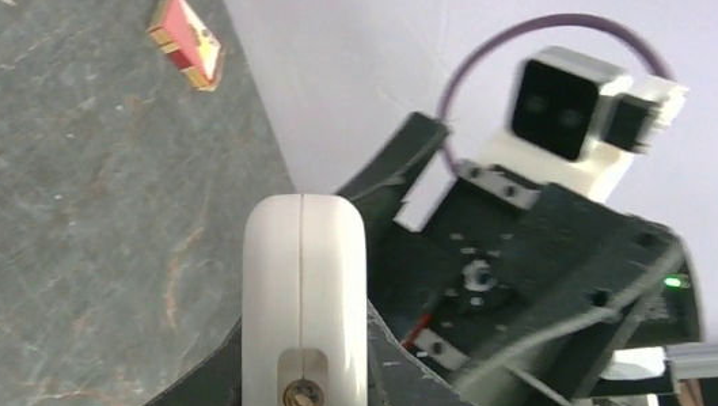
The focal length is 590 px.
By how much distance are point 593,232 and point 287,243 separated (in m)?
0.20

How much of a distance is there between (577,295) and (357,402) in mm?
159

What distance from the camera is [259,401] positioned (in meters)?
0.08

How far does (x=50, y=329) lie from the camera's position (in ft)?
1.39

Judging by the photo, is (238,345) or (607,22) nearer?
(238,345)

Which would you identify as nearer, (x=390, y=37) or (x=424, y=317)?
(x=424, y=317)

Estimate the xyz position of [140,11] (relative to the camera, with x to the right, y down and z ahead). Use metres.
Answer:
(-0.228, -0.199, 0.602)

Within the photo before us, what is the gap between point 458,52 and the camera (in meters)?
0.76

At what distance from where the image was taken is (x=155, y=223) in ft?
1.82

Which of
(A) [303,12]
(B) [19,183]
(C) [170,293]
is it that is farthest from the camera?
(A) [303,12]

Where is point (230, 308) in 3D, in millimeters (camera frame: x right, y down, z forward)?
(-145, 118, 641)

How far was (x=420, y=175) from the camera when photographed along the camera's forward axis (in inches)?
11.13

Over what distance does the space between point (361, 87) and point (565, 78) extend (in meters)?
0.55

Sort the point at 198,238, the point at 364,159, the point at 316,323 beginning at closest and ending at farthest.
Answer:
the point at 316,323 < the point at 198,238 < the point at 364,159

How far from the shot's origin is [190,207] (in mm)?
613

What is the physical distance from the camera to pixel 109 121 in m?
0.53

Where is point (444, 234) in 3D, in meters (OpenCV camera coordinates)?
(0.041, 0.015, 0.287)

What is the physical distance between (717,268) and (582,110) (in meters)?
0.64

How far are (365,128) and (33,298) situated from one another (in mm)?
510

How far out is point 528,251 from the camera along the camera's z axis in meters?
0.26

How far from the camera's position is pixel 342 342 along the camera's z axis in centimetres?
7.3

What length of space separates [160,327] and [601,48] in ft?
1.92

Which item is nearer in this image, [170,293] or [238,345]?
[238,345]
